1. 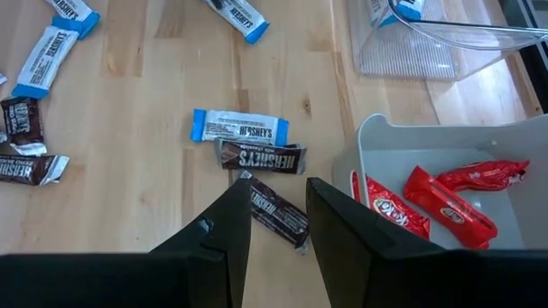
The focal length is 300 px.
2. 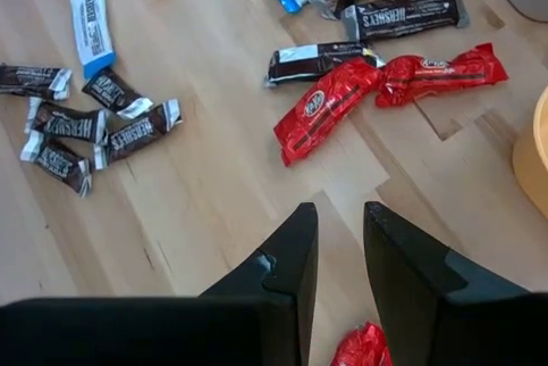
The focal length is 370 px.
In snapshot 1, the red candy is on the right.
